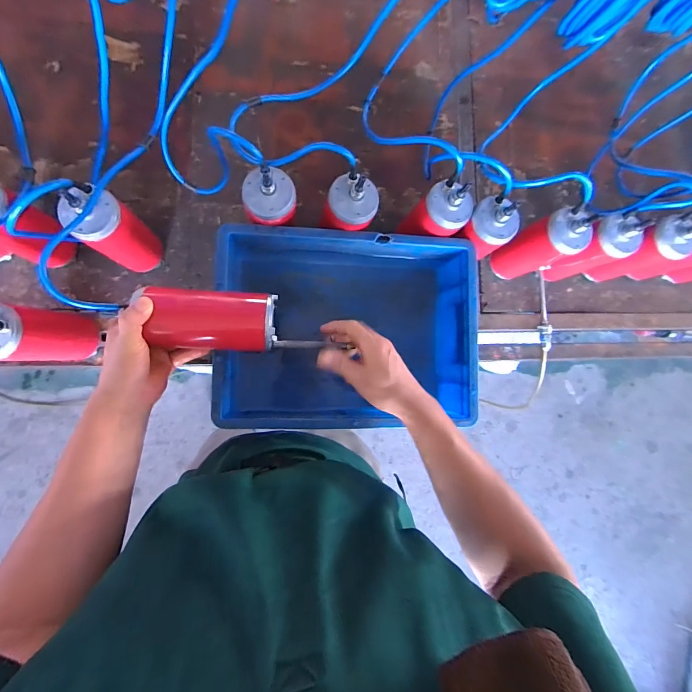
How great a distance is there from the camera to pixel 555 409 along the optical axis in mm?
1548

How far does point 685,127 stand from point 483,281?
1.668ft

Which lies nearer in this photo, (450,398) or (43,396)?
(450,398)

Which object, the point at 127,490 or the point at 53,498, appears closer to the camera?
the point at 53,498

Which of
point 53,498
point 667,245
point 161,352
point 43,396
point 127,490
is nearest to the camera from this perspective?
point 53,498

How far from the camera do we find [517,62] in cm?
77.8

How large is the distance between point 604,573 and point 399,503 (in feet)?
5.418

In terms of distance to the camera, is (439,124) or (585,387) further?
(585,387)

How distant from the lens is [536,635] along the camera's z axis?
0.190 m

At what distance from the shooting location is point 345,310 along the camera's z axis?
629mm

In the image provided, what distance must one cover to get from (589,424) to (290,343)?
165.3 cm

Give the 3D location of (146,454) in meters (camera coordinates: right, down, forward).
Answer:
(-0.748, 0.404, 1.294)

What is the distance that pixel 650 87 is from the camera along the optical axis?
2.523 ft

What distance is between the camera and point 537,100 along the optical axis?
716 mm

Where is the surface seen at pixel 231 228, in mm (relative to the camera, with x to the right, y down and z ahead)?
(-168, -172, 503)

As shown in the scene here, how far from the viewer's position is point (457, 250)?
0.564 meters

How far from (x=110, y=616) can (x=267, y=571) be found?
109 millimetres

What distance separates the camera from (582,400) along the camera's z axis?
1.610 m

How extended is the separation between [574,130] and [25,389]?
1850 millimetres

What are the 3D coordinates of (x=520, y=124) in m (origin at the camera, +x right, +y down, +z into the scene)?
(0.367, -0.469, 0.737)

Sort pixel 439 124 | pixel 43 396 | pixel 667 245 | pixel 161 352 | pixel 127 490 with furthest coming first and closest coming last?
1. pixel 43 396
2. pixel 439 124
3. pixel 667 245
4. pixel 161 352
5. pixel 127 490

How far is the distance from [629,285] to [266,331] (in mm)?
792

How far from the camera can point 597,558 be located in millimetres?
1539
